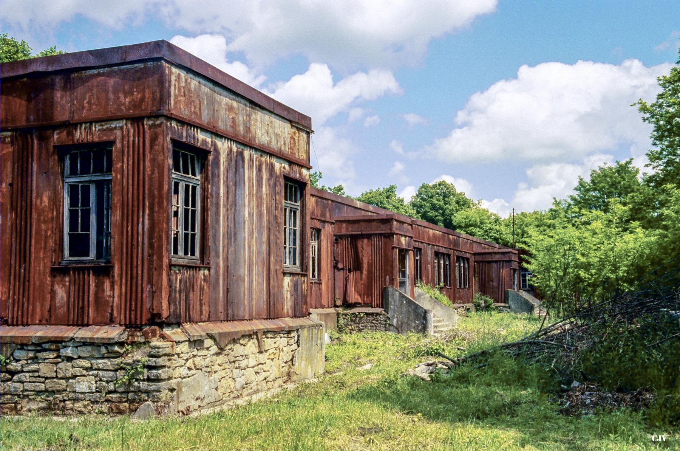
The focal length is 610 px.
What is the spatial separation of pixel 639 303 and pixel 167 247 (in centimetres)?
757

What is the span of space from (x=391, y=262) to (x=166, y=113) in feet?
41.5

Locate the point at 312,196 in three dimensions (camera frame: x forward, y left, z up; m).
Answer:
(18.59, 0.85, 0.88)

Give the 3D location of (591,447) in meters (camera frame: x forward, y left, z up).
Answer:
(6.86, -2.82, -2.50)

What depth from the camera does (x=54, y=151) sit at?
9.17 m

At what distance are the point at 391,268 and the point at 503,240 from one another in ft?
89.7

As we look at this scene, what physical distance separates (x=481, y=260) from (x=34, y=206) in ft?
91.6

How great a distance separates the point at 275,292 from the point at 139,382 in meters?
3.57

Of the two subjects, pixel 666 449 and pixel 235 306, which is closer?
pixel 666 449

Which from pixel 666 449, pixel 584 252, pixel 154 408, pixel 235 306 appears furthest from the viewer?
pixel 584 252

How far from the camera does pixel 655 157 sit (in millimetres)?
26562

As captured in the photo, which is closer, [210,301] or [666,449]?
[666,449]

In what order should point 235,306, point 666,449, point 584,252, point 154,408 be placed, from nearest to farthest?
1. point 666,449
2. point 154,408
3. point 235,306
4. point 584,252

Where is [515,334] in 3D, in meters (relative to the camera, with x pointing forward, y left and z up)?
(15.83, -4.54, -2.82)

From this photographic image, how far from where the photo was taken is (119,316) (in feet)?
28.0

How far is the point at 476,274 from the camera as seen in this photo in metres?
34.2

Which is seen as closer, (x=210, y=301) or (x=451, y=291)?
(x=210, y=301)

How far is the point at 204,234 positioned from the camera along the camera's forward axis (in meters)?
9.58

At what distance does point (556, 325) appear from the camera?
11.9 m

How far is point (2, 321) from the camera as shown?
898 cm

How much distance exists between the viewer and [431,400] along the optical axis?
31.2ft

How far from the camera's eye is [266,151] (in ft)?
36.9

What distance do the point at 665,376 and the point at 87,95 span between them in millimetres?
9316
